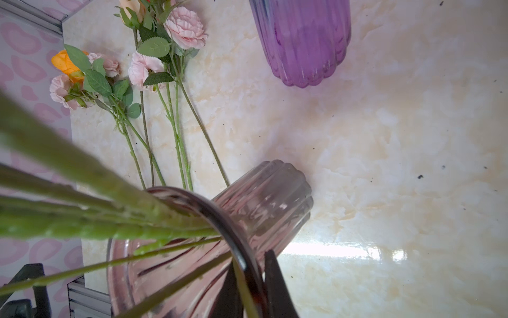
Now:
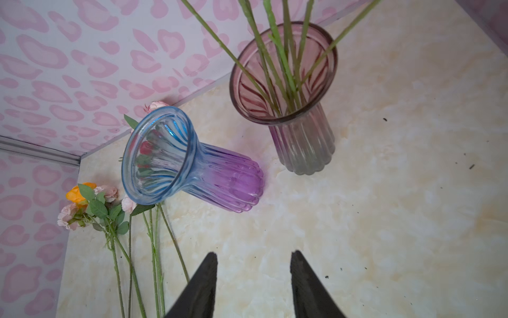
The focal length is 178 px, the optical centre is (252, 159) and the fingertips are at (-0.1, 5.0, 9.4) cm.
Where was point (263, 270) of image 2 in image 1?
[323, 163]
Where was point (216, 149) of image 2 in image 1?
out of view
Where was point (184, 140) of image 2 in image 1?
out of view
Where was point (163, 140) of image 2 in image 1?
out of view
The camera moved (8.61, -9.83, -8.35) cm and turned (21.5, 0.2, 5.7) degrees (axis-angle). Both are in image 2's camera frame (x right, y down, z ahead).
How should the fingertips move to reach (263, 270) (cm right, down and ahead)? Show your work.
In image 1: (323, 163)
Lens distortion: small
With the camera's turn undone = (323, 163) rotated by (-21.5, -0.2, -5.7) degrees = (331, 226)
Disparity in x = 331 − 263 = 68 px
Pixels from centre = 331 − 252 = 79 px
Depth = (focal length × move right − pixels from centre × move ahead) / disparity = (178 × 8.61 − 79 × (-8.35)) / 68 = (1532.58 − (-659.65)) / 68 = 2192.23 / 68 = 32.2 cm
Right of the camera ≈ 2.0 cm
Down from the camera ≈ 18.7 cm
Offset = (right, down, depth) − fingertips = (2.0, 18.7, 32.2) − (-0.1, 5.0, 9.4) = (2.1, 13.7, 22.8) cm
Between the fingers? no
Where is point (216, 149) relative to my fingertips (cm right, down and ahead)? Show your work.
In image 1: out of view, so can't triangulate
Depth by eye ≈ 24.9 cm
Right of the camera = (x − centre x) × depth / focal length = (216 − 252) × 24.9 / 178 = -5.0 cm
Down from the camera = (y − centre y) × depth / focal length = (149 − 159) × 24.9 / 178 = -1.4 cm
Offset = (right, down, depth) − fingertips = (-5.0, -1.4, 24.9) − (-0.1, 5.0, 9.4) = (-4.9, -6.4, 15.5) cm
Between the fingers? no
